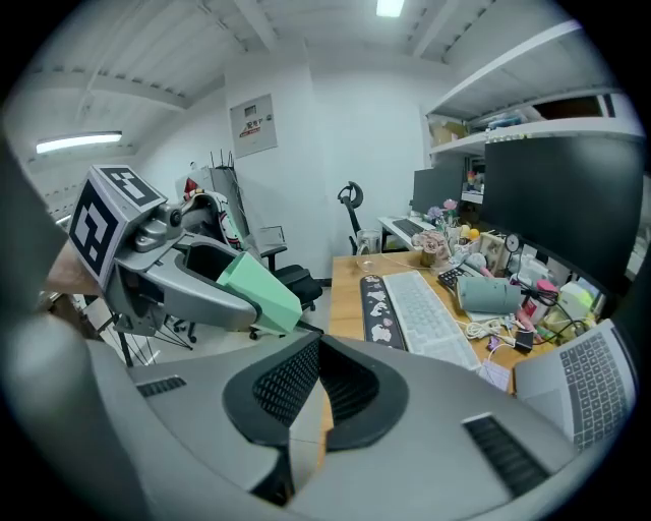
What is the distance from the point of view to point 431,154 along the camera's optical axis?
3.786 feet

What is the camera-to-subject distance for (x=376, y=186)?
1395 millimetres

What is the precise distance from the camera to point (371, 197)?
1442mm

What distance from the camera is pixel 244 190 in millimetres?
1417

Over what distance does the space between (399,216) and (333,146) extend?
95.3cm

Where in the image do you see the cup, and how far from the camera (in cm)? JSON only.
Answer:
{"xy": [255, 290], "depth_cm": 13.2}

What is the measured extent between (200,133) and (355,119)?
173.1 centimetres

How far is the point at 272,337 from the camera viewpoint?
1.214 meters

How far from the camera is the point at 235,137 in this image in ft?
3.892

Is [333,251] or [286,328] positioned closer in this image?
[286,328]

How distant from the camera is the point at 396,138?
3.925ft

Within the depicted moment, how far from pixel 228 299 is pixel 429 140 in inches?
76.30

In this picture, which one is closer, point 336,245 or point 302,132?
point 302,132

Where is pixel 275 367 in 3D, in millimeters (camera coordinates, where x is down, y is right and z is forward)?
(52, -21, 61)

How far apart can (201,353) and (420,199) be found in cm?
231.0

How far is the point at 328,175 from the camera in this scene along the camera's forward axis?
1366mm

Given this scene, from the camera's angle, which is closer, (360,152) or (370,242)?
(370,242)

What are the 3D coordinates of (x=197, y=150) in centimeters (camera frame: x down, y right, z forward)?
(-126.2, -144.7, 130.0)
